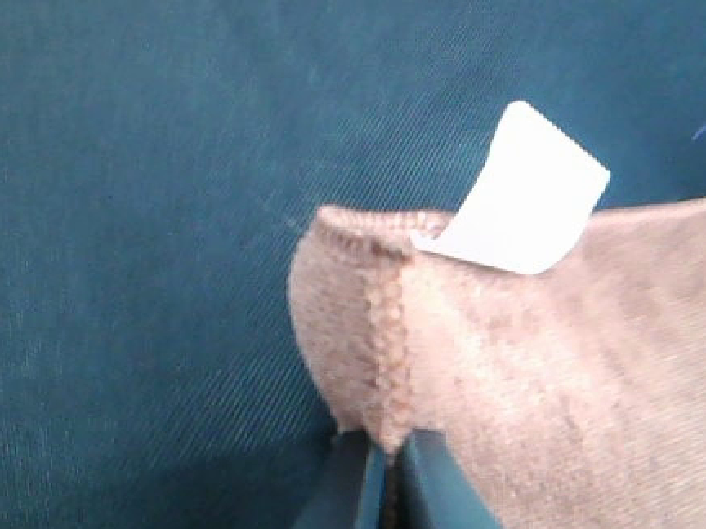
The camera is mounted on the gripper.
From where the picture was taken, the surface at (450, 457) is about 0.105m away.
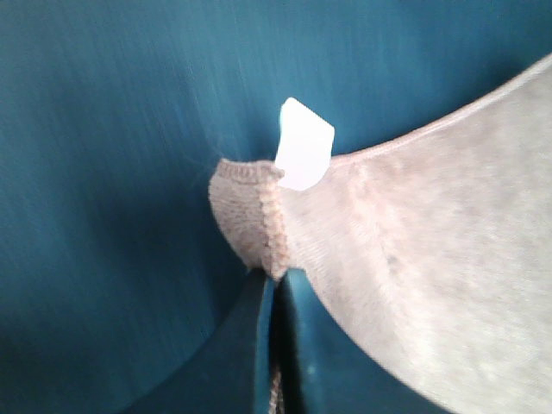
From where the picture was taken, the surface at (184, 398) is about 0.062m away.
